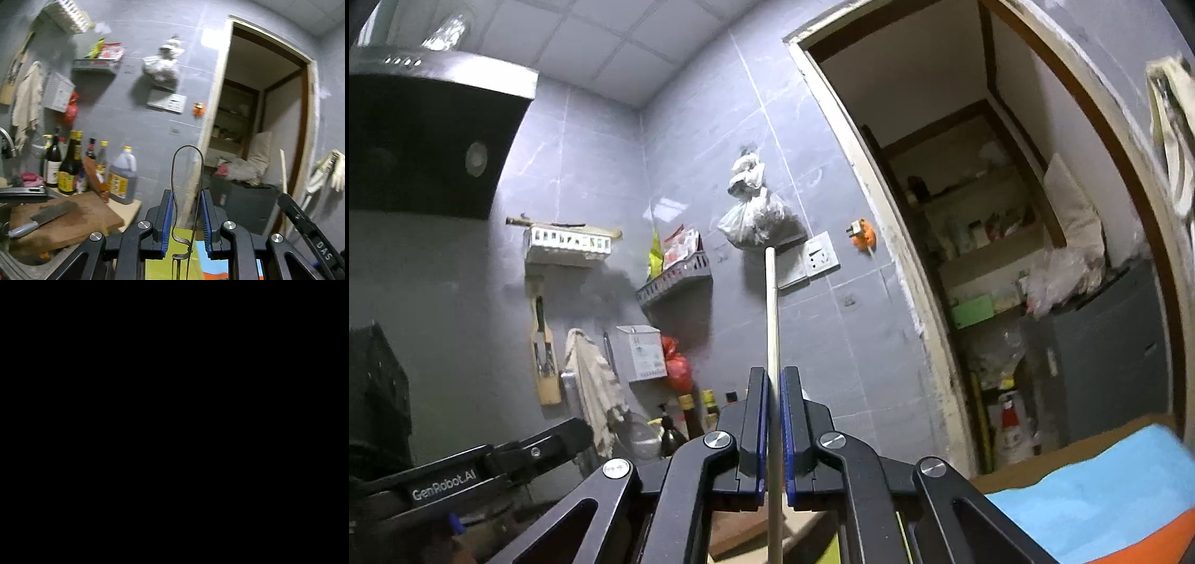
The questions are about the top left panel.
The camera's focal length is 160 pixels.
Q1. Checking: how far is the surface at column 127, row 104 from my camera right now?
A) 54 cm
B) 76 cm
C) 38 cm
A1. B)

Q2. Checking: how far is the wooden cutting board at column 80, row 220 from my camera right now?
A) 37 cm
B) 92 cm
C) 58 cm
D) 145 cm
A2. A)

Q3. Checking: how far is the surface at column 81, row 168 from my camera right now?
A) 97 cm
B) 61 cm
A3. B)

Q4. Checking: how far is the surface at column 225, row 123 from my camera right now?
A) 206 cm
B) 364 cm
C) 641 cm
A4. A)

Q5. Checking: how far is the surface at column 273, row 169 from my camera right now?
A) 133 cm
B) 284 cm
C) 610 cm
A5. A)

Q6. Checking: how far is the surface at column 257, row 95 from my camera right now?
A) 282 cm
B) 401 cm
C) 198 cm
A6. C)

